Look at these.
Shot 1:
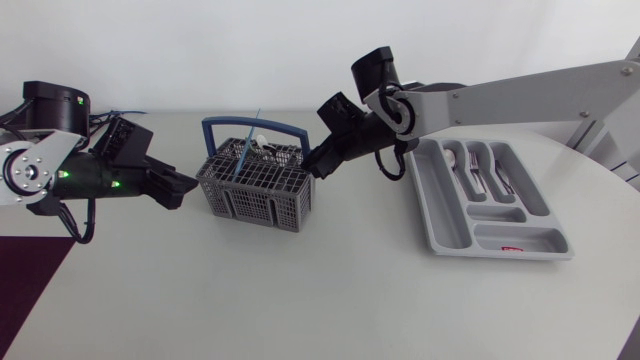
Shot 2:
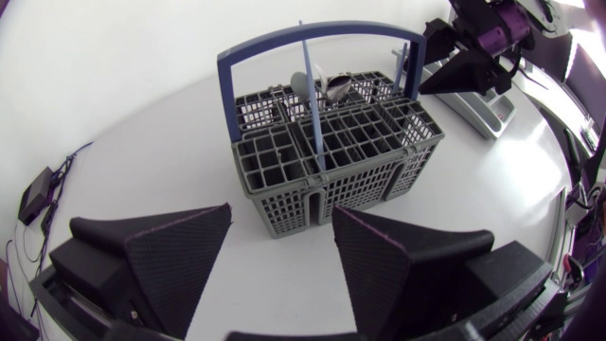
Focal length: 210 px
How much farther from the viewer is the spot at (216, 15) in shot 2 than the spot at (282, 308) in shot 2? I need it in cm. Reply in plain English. The spot at (216, 15) in shot 2 sits 25.7 cm further back.
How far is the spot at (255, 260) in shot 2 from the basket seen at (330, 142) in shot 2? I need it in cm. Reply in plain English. Just about 17.0 cm.
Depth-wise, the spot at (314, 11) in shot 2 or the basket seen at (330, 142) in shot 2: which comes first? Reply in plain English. Going with the basket seen at (330, 142) in shot 2.
